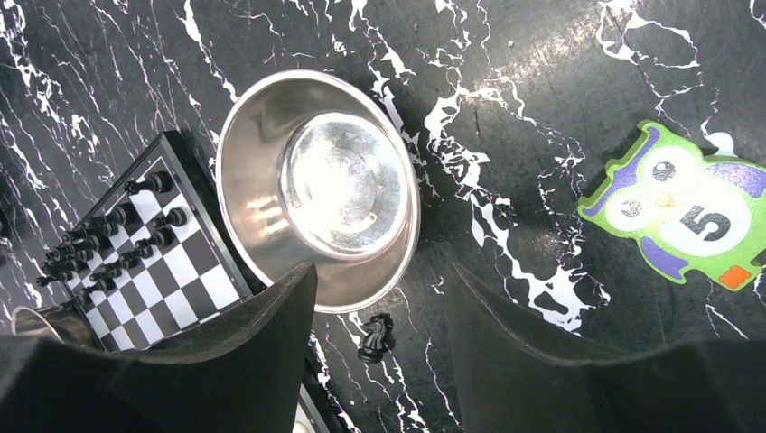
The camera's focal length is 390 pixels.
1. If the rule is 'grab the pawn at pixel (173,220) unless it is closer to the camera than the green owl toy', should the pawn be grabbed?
yes
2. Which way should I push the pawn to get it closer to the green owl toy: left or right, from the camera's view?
right
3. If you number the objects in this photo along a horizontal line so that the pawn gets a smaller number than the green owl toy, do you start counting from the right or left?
left
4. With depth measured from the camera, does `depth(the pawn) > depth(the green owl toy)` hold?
yes
